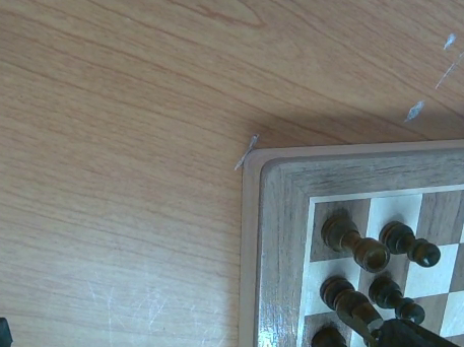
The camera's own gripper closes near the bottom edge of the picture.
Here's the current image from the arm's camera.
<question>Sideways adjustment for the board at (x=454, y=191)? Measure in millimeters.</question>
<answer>It's 133mm to the right.</answer>
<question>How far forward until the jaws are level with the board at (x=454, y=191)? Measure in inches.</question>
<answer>Roughly 4in ahead of the tips.</answer>
